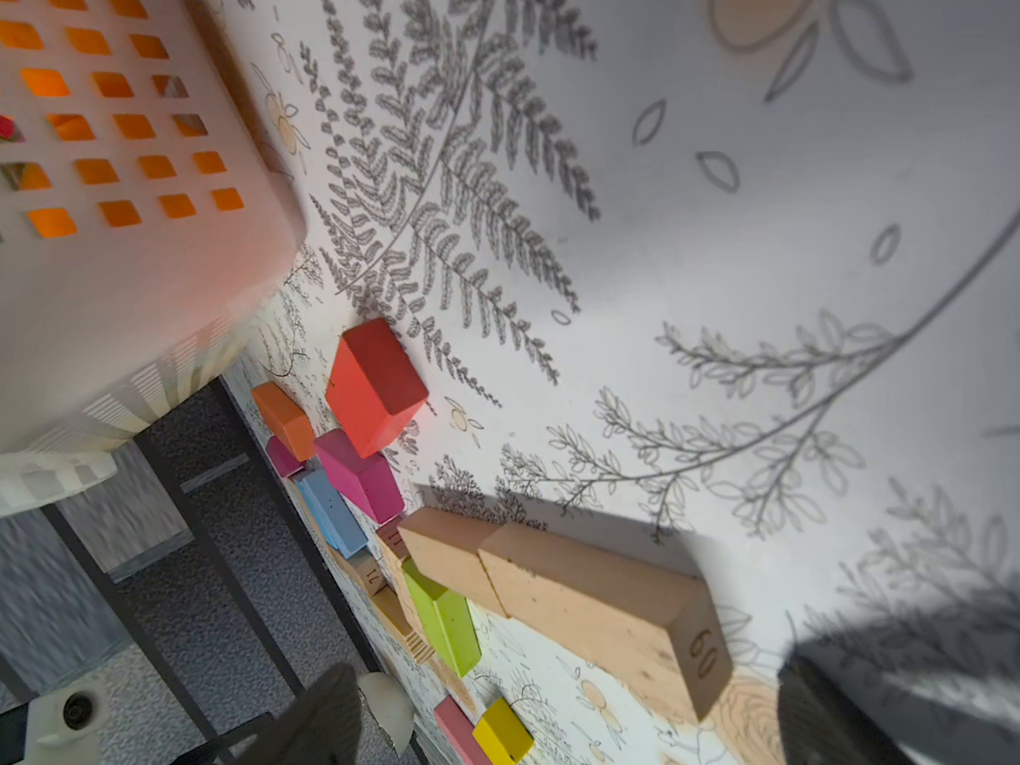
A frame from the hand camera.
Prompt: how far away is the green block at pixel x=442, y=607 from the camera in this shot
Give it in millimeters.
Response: 231 millimeters.

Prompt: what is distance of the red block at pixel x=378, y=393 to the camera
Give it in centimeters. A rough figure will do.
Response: 16 centimeters.

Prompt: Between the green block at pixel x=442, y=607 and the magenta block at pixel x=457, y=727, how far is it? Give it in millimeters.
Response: 199 millimeters.

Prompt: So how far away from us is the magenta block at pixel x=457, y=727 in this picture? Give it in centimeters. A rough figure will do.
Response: 37 centimeters.

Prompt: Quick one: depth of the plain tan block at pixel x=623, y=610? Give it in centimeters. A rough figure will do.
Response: 11 centimeters.

